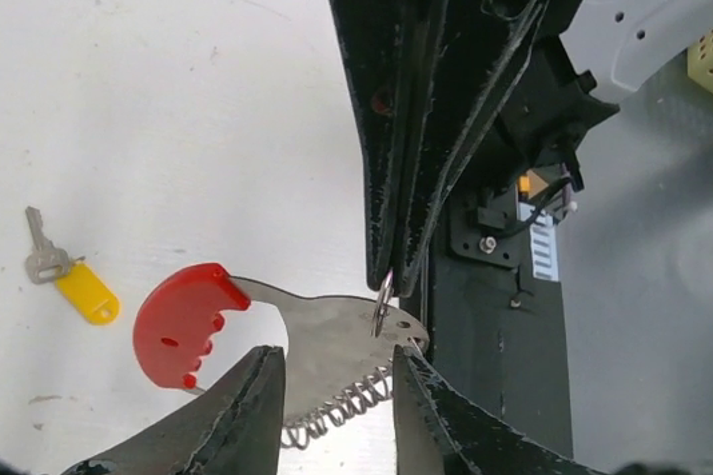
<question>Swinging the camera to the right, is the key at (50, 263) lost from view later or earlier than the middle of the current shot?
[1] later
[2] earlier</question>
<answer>2</answer>
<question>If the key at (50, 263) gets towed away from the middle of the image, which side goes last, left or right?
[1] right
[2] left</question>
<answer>1</answer>
